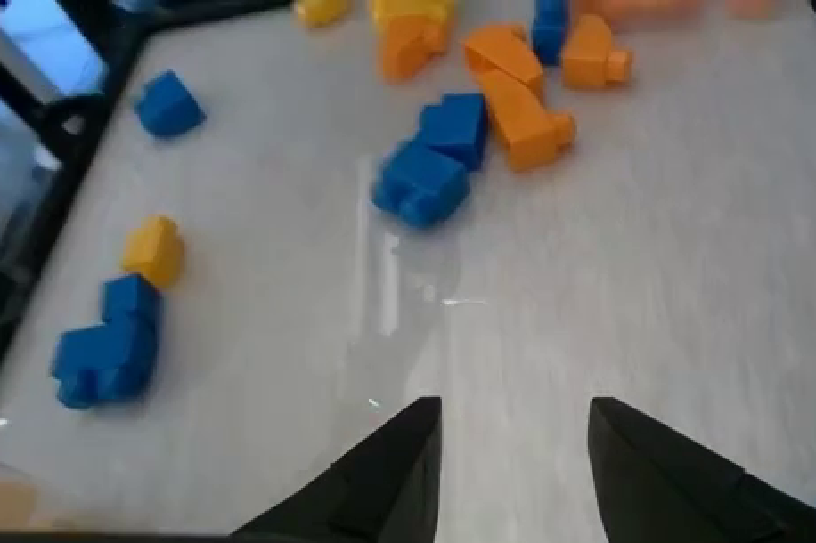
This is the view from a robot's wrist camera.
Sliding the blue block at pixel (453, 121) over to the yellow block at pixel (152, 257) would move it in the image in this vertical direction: down.
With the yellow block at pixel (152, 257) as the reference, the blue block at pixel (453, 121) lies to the right in the picture.
